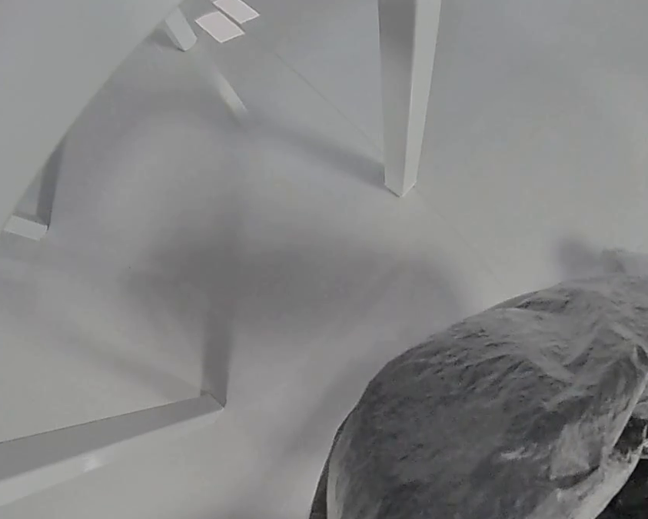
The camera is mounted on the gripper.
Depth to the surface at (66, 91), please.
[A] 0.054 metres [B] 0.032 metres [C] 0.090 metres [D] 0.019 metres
C
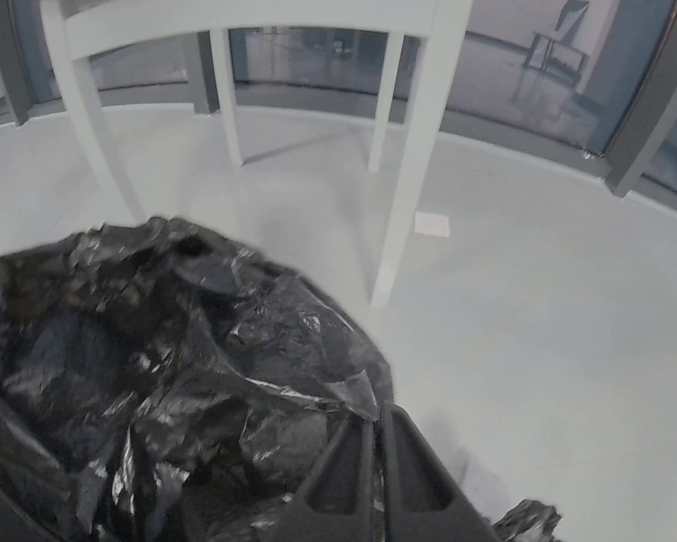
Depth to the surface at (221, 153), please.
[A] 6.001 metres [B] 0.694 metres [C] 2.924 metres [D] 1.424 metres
B
